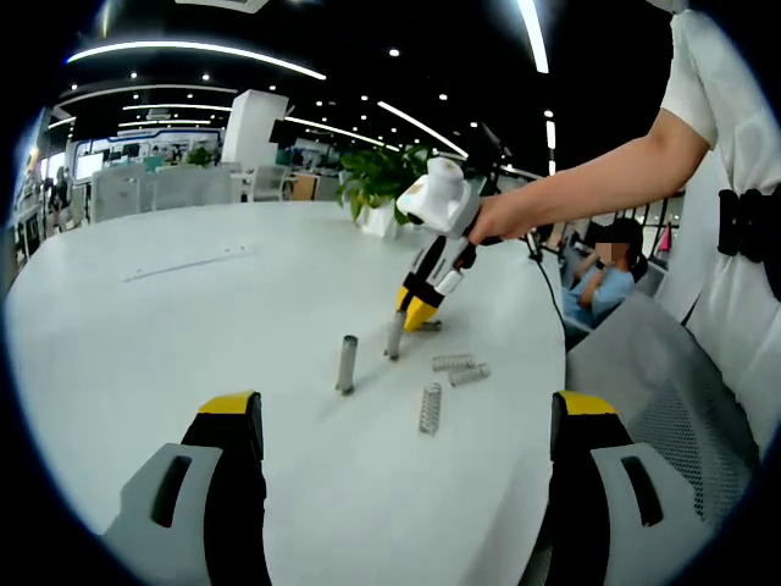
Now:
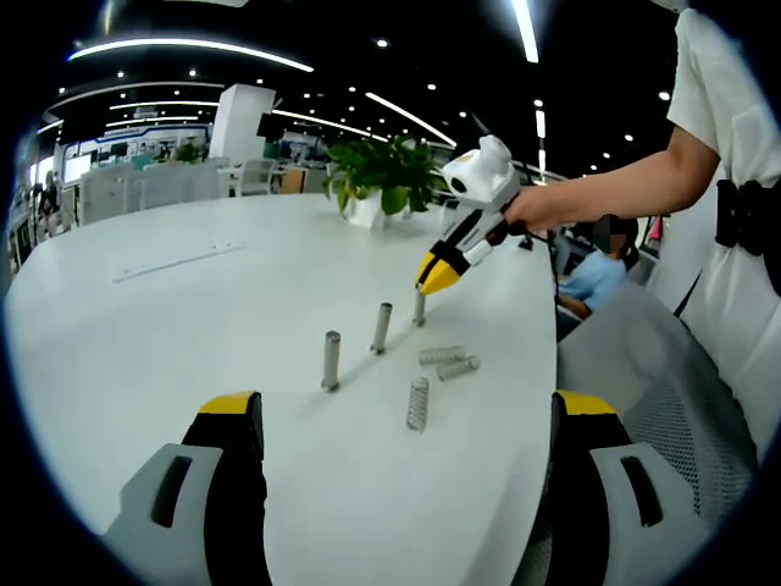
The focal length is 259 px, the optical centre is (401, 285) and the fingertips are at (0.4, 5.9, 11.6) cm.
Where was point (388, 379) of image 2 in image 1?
[402, 383]
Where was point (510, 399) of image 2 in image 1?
[519, 406]
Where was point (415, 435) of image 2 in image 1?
[426, 439]
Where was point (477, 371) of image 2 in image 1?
[488, 378]
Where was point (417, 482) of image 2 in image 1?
[428, 485]
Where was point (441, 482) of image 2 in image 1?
[450, 485]
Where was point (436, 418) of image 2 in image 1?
[447, 422]
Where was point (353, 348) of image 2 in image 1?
[368, 352]
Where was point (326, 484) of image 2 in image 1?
[336, 485]
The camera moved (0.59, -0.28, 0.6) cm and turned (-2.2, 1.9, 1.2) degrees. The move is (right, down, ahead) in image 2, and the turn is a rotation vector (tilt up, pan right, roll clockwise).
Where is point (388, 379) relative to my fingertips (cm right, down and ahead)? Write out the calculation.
Same point in image 1: (402, 383)
Lens distortion: small
Corrected for the turn = (402, 383) rotated by (2.2, -1.9, -1.2) degrees = (395, 372)
Shift in x = 395 - 388 = 7 px, too small to triangulate
Estimated depth ~ 24.0 cm
Right of the camera ~ -1.3 cm
Down from the camera ~ 9.1 cm
Offset = (right, down, depth) - fingertips = (-1.3, 9.1, 24.0) - (0.4, 5.9, 11.6) = (-1.7, 3.2, 12.4) cm
Between the fingers? no
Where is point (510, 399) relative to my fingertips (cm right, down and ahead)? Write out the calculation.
Same point in image 1: (519, 406)
Lens distortion: too large to triangulate
Estimated depth ~ 23.9 cm
Right of the camera ~ 11.6 cm
Down from the camera ~ 12.2 cm
Offset = (right, down, depth) - fingertips = (11.6, 12.2, 23.9) - (0.4, 5.9, 11.6) = (11.2, 6.3, 12.3) cm
Between the fingers? no
